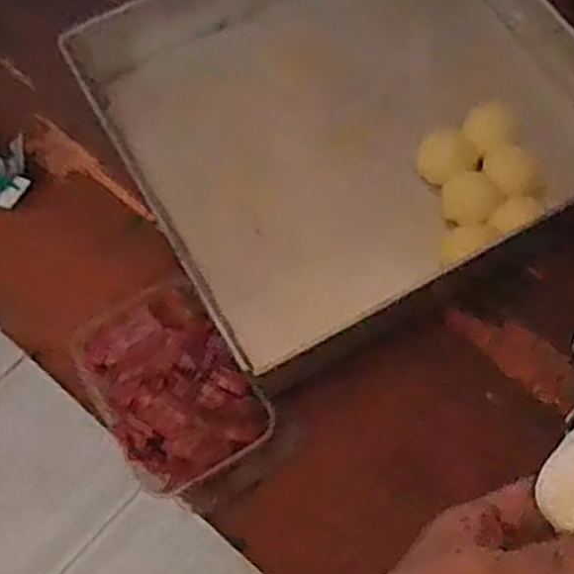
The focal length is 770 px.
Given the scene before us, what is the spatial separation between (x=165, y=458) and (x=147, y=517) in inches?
36.28

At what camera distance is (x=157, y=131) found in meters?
0.822

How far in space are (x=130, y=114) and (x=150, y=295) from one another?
239 millimetres

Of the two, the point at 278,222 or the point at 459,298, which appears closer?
the point at 459,298

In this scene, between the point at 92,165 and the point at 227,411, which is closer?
the point at 227,411

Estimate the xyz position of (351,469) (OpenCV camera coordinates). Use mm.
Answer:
(52, 146, 607)

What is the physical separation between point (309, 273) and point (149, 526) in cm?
94.1

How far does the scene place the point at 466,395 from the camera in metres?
0.621

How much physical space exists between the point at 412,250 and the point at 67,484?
1091 millimetres

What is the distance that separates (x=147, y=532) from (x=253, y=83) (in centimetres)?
95.9

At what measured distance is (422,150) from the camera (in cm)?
73.9

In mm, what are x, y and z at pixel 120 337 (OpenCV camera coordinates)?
(-135, 45, 676)

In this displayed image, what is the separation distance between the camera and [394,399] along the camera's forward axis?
2.003 ft

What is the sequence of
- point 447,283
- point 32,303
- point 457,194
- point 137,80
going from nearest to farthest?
point 447,283, point 457,194, point 32,303, point 137,80

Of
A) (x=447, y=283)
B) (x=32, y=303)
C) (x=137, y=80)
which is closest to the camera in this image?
(x=447, y=283)

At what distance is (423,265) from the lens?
2.264 ft

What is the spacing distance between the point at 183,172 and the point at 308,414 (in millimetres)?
301

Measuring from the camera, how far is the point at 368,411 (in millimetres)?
608

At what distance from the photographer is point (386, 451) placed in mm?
610

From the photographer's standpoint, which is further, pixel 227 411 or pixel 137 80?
pixel 137 80

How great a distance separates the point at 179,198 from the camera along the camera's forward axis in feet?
2.556

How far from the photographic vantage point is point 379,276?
0.696 meters

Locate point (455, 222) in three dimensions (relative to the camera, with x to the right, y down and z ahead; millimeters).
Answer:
(151, -58, 690)
